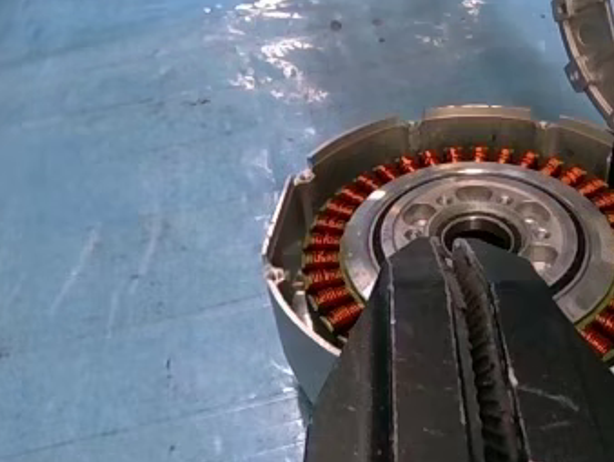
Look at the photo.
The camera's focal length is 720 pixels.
[INFO] depth to the surface at (x=149, y=75): 12in.
[INFO] the surface at (x=327, y=39) depth value: 12in.
[INFO] true distance the surface at (x=327, y=39) to the surface at (x=49, y=328): 7in.
[INFO] the surface at (x=75, y=313)/the surface at (x=411, y=388) closer to camera: The surface at (x=411, y=388).
